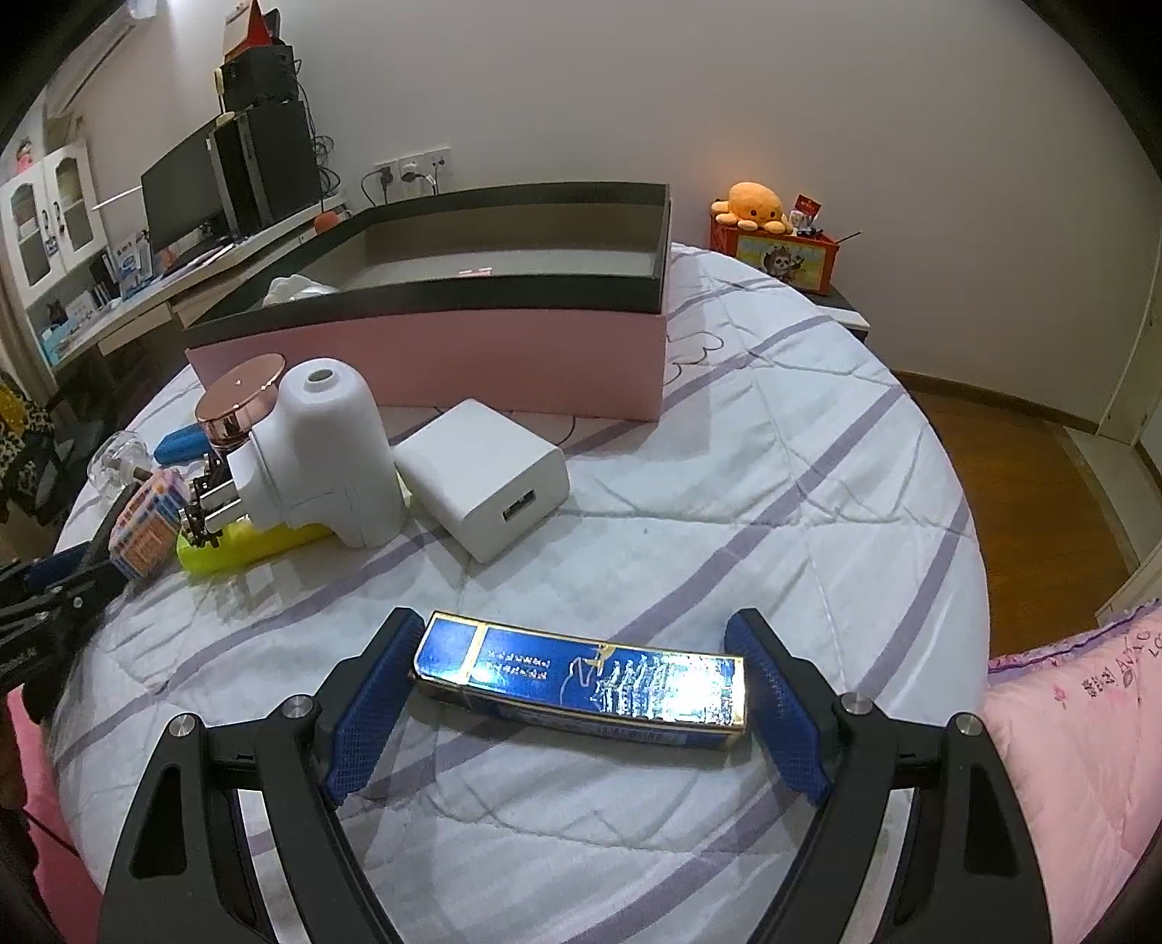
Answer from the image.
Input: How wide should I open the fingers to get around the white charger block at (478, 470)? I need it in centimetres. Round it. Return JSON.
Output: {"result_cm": 4}
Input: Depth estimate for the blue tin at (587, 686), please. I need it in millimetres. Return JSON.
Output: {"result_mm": 89}
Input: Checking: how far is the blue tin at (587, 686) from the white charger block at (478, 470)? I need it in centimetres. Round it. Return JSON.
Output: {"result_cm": 7}
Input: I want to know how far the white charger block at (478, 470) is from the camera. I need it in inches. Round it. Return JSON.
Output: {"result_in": 5}
